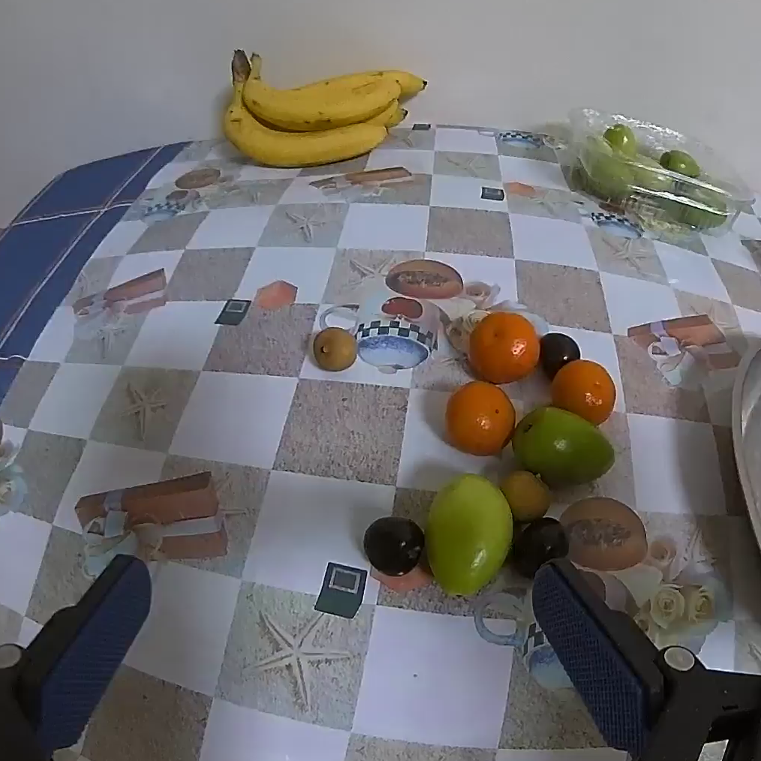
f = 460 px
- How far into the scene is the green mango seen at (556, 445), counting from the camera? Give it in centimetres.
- It's 19.8 centimetres away.
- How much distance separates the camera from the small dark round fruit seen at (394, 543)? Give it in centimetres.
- Around 19.6 centimetres.
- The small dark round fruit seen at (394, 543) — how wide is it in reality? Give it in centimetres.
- Around 2.6 centimetres across.
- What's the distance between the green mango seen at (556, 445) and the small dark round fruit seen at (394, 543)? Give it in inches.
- Looks like 3.5 inches.
